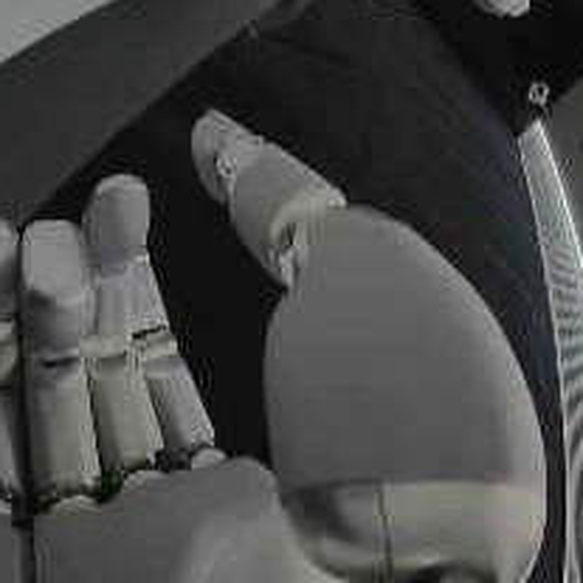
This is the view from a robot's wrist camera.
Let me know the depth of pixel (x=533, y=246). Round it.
Roughly 214 cm.
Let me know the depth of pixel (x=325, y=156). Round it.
Roughly 101 cm.
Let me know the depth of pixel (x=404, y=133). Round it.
Roughly 132 cm.
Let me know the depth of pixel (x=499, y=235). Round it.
Roughly 175 cm.
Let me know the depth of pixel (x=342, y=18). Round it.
Roughly 128 cm.
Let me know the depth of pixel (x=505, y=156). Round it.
Roughly 217 cm.
